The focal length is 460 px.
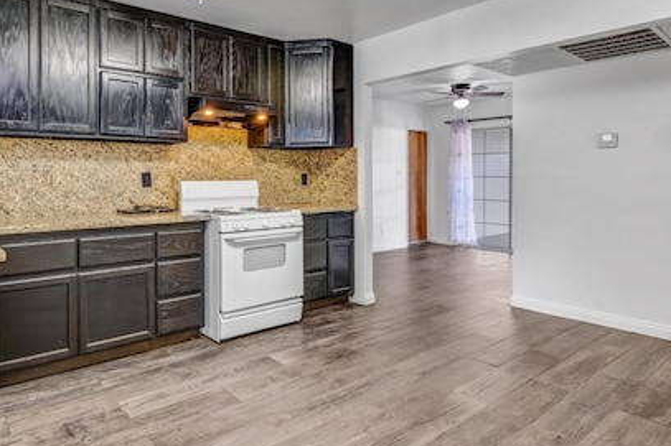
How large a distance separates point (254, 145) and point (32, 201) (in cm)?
198

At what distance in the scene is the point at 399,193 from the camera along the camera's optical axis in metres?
7.80

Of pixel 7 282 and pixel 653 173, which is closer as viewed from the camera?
pixel 7 282

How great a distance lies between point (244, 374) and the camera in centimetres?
284

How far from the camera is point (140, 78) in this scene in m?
3.07

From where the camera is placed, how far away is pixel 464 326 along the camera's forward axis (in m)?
3.95

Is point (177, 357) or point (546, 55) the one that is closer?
point (177, 357)

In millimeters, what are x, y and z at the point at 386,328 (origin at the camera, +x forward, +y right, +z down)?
(3836, 366, 813)

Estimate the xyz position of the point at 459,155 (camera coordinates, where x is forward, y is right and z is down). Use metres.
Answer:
(7.79, 1.94, -1.14)

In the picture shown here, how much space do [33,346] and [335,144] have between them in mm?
2877

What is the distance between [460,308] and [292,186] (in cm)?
193

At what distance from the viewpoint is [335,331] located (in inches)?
146

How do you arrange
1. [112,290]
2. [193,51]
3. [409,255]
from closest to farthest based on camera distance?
[112,290] → [193,51] → [409,255]

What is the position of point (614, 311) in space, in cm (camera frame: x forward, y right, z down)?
(418, 218, 68)

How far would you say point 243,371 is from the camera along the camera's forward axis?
2885 mm

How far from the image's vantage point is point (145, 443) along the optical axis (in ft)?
6.80

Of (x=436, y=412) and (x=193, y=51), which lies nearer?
(x=436, y=412)

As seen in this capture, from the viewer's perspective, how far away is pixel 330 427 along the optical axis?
2.34 meters

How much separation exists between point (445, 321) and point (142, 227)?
8.40ft

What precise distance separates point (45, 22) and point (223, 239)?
188 cm

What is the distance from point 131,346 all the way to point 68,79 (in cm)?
184

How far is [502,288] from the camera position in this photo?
5303 millimetres

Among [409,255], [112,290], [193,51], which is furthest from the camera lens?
[409,255]
